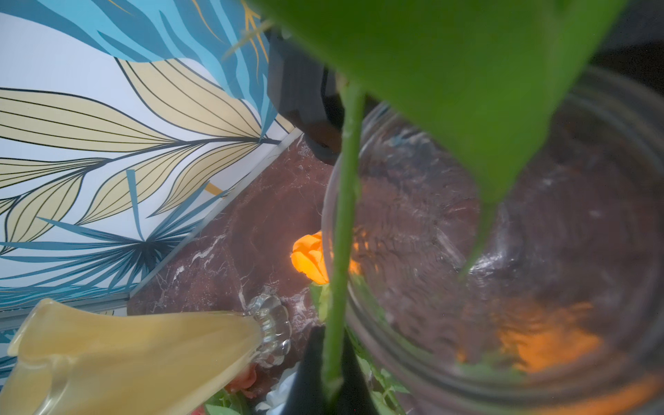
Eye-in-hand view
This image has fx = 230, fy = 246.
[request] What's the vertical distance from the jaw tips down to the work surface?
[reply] roughly 6.9 in
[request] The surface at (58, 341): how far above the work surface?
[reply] roughly 8.6 in
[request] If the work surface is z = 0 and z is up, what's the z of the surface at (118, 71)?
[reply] roughly 7.8 in
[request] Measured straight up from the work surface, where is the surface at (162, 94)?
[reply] roughly 6.2 in
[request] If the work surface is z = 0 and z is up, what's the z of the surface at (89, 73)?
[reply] roughly 8.5 in
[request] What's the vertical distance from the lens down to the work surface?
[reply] roughly 10.3 in
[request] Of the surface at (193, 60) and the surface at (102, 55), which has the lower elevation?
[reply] the surface at (193, 60)
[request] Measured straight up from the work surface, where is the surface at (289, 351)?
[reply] roughly 0.0 in
